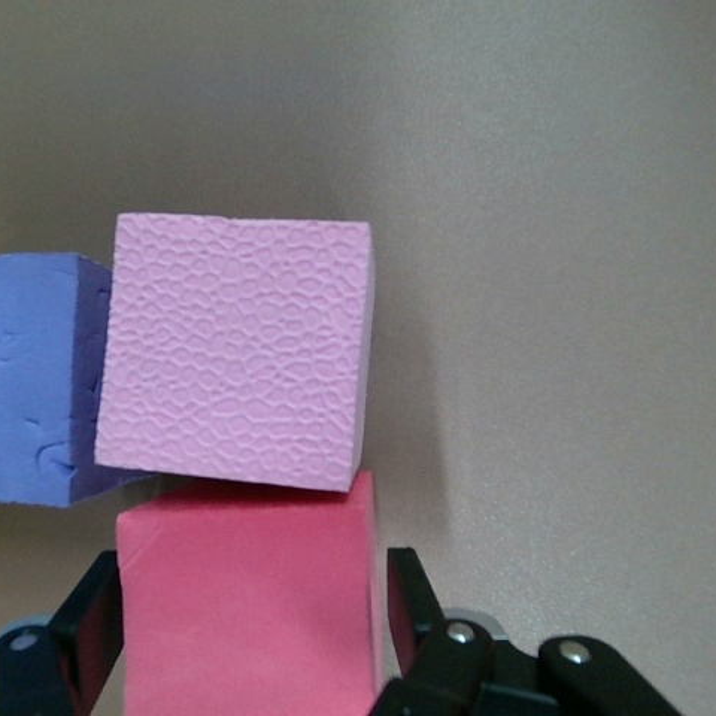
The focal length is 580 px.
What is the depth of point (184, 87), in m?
0.199
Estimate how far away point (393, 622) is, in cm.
14.5
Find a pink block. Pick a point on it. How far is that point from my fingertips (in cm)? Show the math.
Where the fingertips would meet: at (259, 570), depth ≈ 16.4 cm
Pink block: at (239, 316), depth ≈ 12.9 cm
Ahead = object depth - fingertip depth = 12.9 - 16.4 = -3.5 cm
Right of the fingertips ≈ -0.2 cm
Down from the fingertips ≈ -6.9 cm
Straight-line distance = √(ahead² + right² + down²) = √((-3.5)² + (-0.2)² + (-6.9)²) = 7.7 cm
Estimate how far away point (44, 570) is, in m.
0.197
